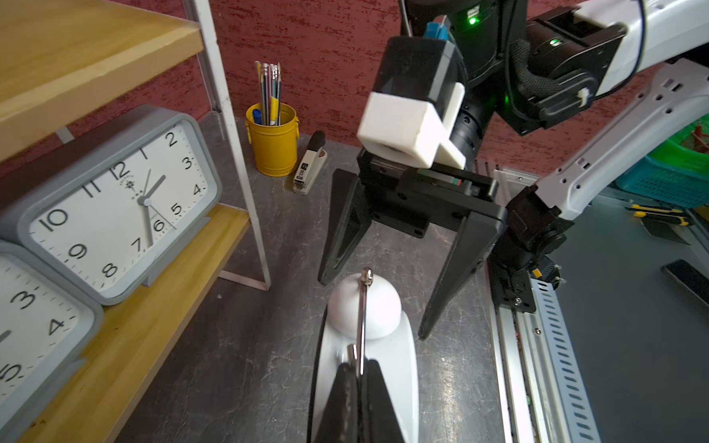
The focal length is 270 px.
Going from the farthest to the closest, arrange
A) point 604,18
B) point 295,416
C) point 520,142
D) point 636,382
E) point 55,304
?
point 520,142, point 636,382, point 295,416, point 604,18, point 55,304

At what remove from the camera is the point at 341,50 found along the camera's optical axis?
0.624m

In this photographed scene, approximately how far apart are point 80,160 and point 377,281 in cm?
21.8

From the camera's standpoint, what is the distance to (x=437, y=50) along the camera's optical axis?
12.0cm

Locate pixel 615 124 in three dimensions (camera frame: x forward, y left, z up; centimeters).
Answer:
(34.7, -34.6, 11.9)

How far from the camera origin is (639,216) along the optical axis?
649 millimetres

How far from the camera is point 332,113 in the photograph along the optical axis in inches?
28.95

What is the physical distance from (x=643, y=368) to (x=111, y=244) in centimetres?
71.1

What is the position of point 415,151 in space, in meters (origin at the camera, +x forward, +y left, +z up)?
(0.118, -0.027, 0.029)

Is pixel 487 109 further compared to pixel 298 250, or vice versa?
pixel 298 250

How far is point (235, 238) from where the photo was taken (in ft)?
0.942

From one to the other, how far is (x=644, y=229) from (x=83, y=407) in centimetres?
99.0

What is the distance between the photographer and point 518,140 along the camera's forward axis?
67.8cm

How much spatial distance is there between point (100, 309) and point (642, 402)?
669 mm

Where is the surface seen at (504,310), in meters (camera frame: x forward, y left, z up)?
(0.453, -0.260, -0.145)

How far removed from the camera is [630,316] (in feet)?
1.544

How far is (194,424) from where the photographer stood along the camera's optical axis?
0.311m

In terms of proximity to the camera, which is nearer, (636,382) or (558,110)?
(558,110)

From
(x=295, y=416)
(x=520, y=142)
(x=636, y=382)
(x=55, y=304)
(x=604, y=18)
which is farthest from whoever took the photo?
(x=520, y=142)

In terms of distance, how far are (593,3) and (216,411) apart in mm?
538

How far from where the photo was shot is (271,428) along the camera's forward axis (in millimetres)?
316

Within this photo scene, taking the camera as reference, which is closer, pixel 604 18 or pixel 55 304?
pixel 55 304

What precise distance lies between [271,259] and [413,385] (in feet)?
1.274
